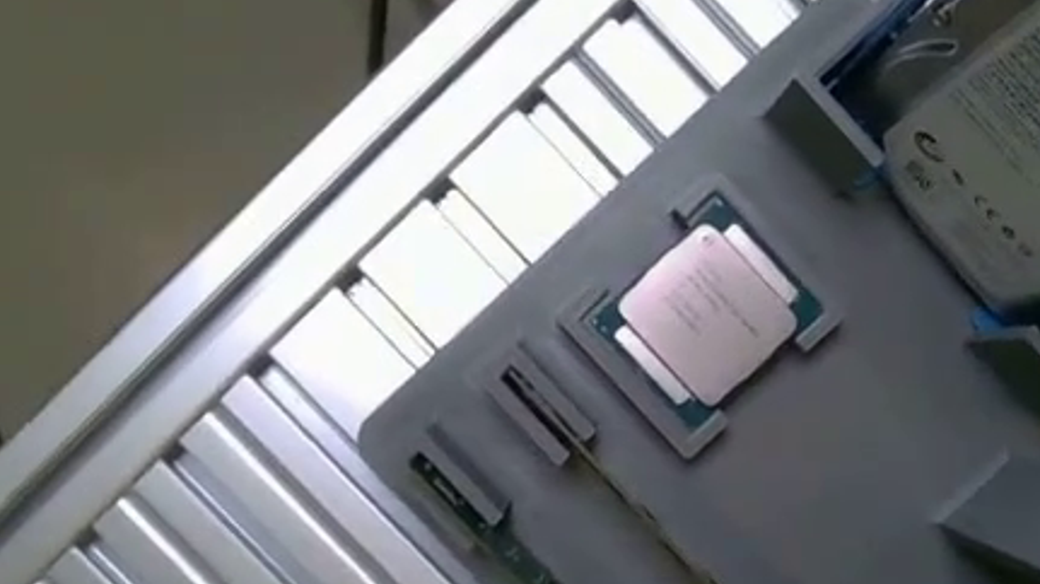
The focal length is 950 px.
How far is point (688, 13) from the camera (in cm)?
29.5
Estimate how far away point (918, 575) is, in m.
0.297
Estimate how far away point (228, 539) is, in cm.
30.6
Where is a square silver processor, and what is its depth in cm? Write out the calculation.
Location: (710, 314)
Opposite edges: (647, 371), (757, 269)
Size in pixels = √((757 − 647)² + (371 − 269)²) = 150 px
Real size ≈ 4.3 cm
Depth = focal length × real size ÷ size in pixels = 950 × 4.3 ÷ 150 = 27.2 cm
